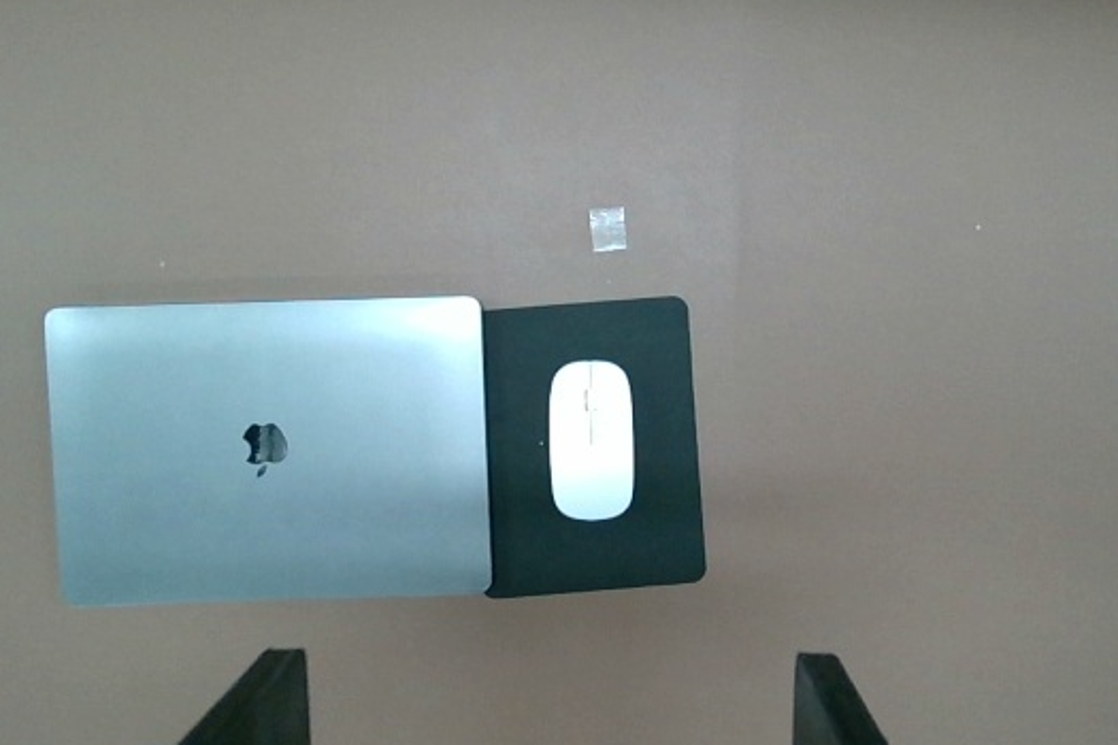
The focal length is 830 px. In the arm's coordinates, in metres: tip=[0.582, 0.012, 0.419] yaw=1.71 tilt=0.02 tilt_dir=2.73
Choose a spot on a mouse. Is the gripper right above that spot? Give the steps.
Mouse: at (593, 439)
Where the gripper would land: (586, 403)
Offset right in the image ≈ 0.004 m
Offset up in the image ≈ -0.025 m
Image right, in the arm's axes = (cos(yaw), sin(yaw)) = (cos(1.71), sin(1.71)) = (-0.139, 0.990)
Image up, in the arm's axes = (-sin(yaw), cos(yaw)) = (-0.990, -0.139)
Move = offset right × image right + offset up × image up = 0.004 × (-0.139, 0.990) + (-0.025) × (-0.990, -0.139) = (0.024, 0.007) m
New position = tip + move = (0.582, 0.012) + (0.024, 0.007) = (0.606, 0.019) m
Length of the move = √(0.024² + 0.007²) = 0.025 m
Lined up (within 0.02 m)? 0.025 ≥ 0.02, so no
